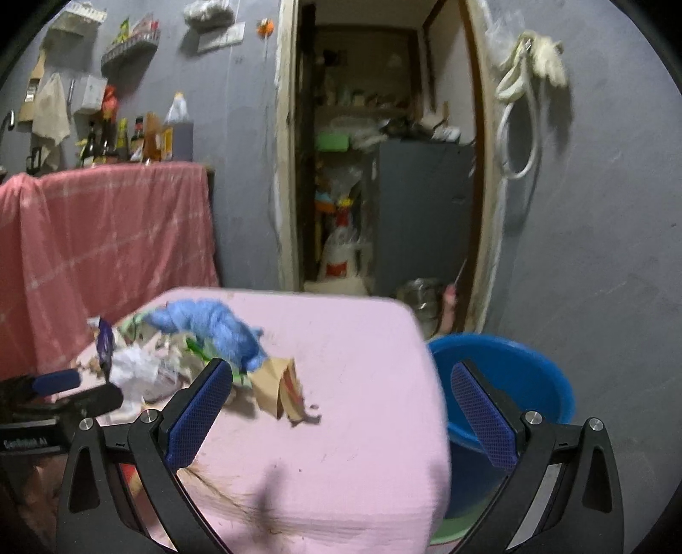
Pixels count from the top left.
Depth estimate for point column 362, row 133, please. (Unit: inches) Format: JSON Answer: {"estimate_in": 67.7}
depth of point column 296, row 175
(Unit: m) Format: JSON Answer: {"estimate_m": 0.821}
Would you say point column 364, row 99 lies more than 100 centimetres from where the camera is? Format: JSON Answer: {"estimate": true}
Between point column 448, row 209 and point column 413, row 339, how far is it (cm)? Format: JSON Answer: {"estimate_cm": 103.1}
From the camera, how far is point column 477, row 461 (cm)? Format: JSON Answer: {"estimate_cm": 22.9}
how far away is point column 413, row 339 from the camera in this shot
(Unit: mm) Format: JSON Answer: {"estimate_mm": 306}
